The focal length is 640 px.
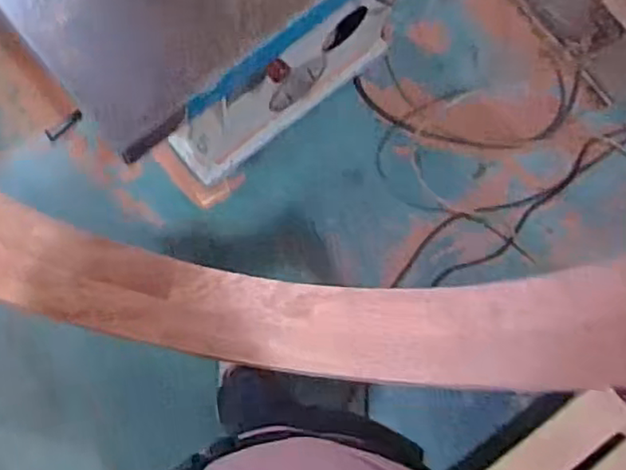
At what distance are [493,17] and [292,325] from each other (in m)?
1.385

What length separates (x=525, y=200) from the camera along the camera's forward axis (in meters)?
1.664

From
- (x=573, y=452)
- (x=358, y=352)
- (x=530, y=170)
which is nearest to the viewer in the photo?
(x=358, y=352)

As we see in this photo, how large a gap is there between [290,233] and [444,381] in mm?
999

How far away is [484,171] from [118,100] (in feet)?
3.677

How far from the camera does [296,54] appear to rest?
140.9 cm

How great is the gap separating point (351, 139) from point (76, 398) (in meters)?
0.892

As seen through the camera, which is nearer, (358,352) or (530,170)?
(358,352)

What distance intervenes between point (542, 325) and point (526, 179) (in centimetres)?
121.0

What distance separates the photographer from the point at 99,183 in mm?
1536

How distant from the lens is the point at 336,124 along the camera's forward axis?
1.610 meters

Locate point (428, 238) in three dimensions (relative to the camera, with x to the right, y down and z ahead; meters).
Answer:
(0.278, 0.007, 1.632)

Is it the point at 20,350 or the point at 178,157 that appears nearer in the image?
the point at 20,350

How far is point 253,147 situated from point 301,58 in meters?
0.242

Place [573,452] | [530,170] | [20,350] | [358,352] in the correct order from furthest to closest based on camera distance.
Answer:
[530,170], [573,452], [20,350], [358,352]

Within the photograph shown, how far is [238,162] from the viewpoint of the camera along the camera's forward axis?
4.979ft

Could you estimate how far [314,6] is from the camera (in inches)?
30.96

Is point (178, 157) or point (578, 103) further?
point (578, 103)

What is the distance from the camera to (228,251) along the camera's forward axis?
1.557 meters

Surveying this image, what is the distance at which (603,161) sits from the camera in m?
1.692

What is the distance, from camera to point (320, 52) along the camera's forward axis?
143.7cm

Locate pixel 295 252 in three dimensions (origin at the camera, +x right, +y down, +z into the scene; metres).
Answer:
(-0.047, 0.042, 1.541)

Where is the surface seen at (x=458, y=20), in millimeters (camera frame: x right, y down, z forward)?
(383, -582, 1792)
